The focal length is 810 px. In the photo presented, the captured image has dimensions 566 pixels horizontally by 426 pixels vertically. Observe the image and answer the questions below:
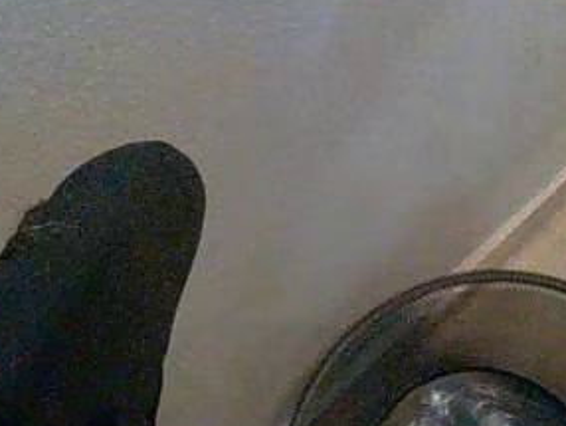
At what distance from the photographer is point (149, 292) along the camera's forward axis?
0.086 metres

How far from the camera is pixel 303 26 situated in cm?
28.0

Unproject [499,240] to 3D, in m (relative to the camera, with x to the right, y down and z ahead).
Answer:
(0.192, 0.025, 0.705)

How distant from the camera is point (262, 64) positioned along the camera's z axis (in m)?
0.280

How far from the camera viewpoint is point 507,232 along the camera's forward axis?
2.317 ft

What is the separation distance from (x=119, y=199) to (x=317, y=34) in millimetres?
218

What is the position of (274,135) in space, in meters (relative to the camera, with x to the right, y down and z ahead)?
(-0.003, -0.031, 0.322)

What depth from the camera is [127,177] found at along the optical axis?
0.289 ft

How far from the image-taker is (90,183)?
87mm

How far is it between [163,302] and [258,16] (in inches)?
7.19

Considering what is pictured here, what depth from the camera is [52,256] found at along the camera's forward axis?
75 millimetres

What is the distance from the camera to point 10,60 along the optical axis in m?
0.206

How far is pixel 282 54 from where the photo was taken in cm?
28.3

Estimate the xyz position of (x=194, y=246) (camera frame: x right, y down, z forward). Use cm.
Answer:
(-1.1, 0.4, 10.4)
